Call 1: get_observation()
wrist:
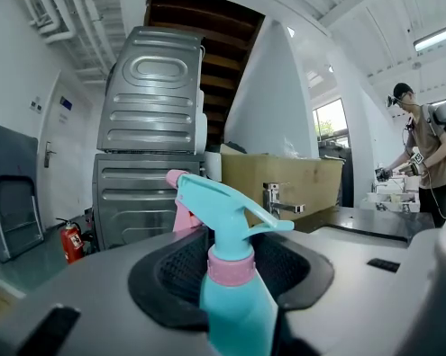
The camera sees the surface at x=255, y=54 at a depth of 52.7 inches.
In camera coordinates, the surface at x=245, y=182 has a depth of 24.6 inches.
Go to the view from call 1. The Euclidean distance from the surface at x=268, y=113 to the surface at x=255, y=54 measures 37.6 inches.
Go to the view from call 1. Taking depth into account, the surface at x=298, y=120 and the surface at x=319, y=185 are 25.9 inches apart.
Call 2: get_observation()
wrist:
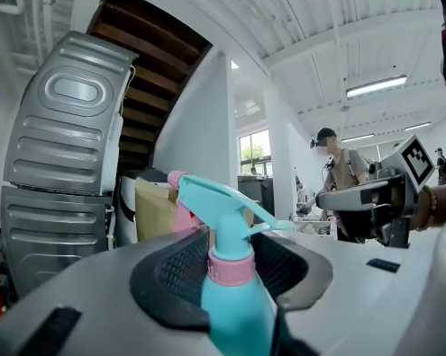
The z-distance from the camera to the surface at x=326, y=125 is 129.6 inches.
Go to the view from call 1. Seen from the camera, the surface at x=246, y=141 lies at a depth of 69.5 inches.
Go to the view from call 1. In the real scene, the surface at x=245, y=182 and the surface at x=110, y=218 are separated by 25.5 inches, point to point.
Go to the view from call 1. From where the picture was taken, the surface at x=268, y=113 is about 50.8 inches away.
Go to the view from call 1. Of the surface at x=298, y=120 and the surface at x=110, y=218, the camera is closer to the surface at x=110, y=218.
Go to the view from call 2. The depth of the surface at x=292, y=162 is 62.8 inches.
